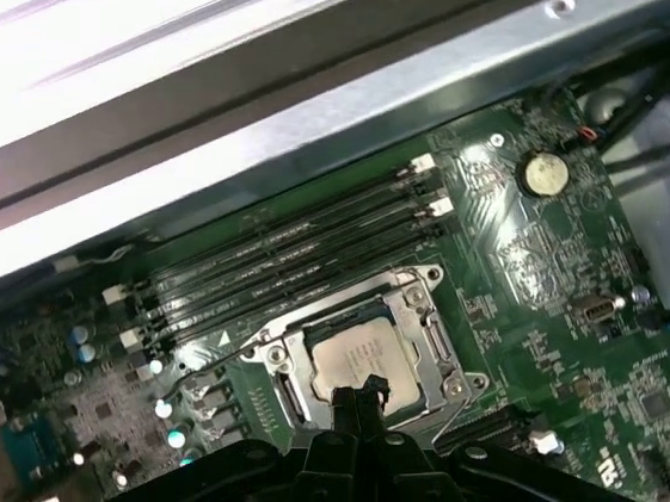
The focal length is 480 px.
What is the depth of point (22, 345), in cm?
22.4
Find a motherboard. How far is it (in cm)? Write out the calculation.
Location: (465, 266)
Endpoints: (39, 297), (657, 298)
Span in the image = sqrt((657 - 39)^2 + (298 - 297)^2) = 618 px
Real span: about 29.7 cm
Depth = focal length * real span / span in the image = 480 * 29.7 / 618 = 23.1 cm
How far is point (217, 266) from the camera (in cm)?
22.4
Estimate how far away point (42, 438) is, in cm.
22.1
